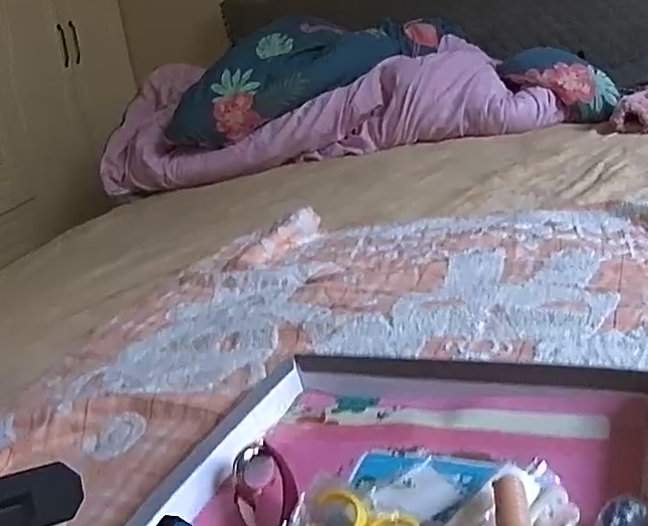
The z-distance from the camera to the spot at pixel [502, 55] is 2.0 m.
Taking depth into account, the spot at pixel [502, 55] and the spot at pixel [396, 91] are 0.6 m apart.
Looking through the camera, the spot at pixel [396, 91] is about 1.6 m away.
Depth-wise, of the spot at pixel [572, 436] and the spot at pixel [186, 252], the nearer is the spot at pixel [572, 436].
